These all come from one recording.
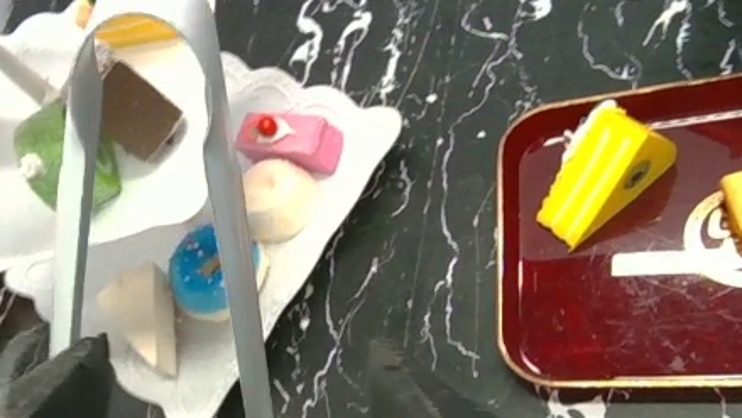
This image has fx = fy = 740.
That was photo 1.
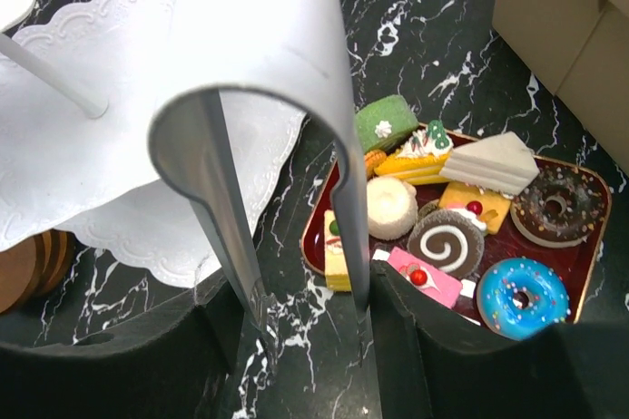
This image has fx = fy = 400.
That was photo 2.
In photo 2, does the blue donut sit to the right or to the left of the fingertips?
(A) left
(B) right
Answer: B
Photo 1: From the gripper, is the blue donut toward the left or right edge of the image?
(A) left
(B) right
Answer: A
